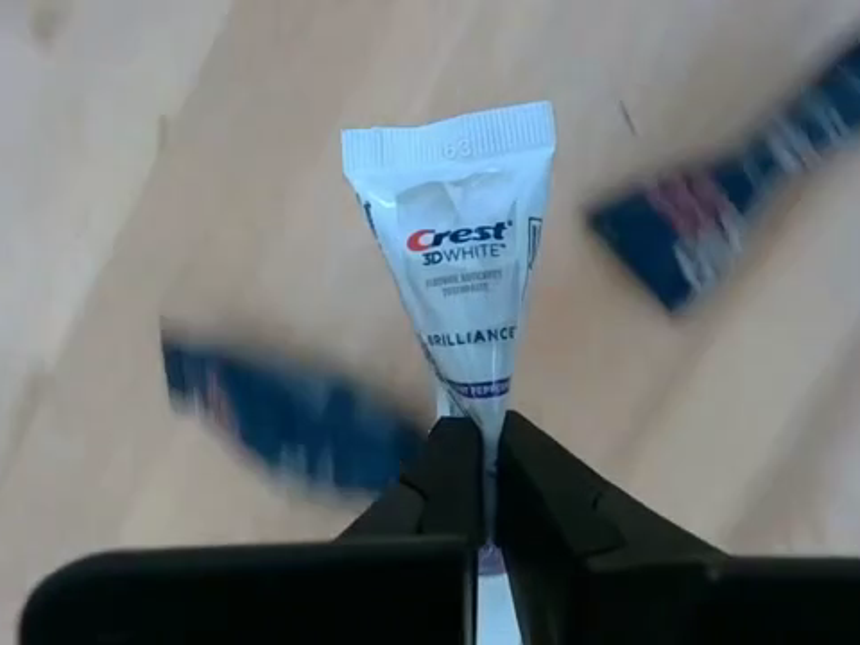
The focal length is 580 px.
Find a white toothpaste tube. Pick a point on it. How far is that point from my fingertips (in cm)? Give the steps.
Where the fingertips would meet: at (487, 430), depth ≈ 11.0 cm
White toothpaste tube: at (455, 233), depth ≈ 10.4 cm
Forward = object depth - fingertip depth = 10.4 - 11.0 = -0.6 cm
Right of the fingertips ≈ -0.6 cm
Down from the fingertips ≈ -3.6 cm
Straight-line distance = √(forward² + right² + down²) = √((-0.6)² + (-0.6)² + (-3.6)²) = 3.7 cm
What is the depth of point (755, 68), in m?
0.191
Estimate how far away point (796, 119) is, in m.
0.161
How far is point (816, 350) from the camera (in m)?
0.202
